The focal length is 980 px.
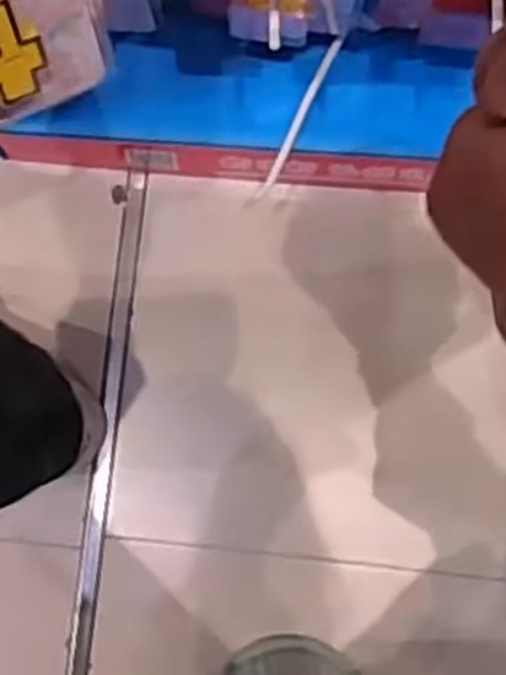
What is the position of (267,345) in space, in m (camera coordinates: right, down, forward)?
(0.011, 0.005, 0.776)

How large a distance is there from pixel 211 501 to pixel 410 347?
0.192 m

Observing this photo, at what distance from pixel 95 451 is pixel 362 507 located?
0.679ft

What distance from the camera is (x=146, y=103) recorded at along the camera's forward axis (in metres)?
0.719

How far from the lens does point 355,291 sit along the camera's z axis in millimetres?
772

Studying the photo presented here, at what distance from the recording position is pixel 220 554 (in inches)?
29.95

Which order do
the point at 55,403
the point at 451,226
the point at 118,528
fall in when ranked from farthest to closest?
the point at 118,528
the point at 55,403
the point at 451,226

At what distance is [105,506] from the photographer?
2.477ft

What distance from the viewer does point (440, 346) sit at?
76.1 cm

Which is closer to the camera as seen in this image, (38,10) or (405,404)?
(38,10)

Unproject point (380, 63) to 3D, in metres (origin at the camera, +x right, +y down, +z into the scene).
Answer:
(0.096, -0.206, 0.717)

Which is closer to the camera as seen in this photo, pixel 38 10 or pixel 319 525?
pixel 38 10

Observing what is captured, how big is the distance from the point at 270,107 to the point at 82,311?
0.217 meters

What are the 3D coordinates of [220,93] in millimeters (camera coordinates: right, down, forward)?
(-24, -183, 718)

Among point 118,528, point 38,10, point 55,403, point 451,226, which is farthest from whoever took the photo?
point 118,528

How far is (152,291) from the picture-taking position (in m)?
0.771

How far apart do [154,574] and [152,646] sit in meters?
0.049

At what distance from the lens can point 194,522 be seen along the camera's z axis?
762 mm

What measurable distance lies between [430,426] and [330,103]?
25.7cm

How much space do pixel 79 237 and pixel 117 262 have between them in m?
0.038

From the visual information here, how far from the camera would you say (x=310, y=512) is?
0.768 m

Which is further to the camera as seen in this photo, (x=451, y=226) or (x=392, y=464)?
(x=392, y=464)

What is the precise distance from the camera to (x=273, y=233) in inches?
30.50
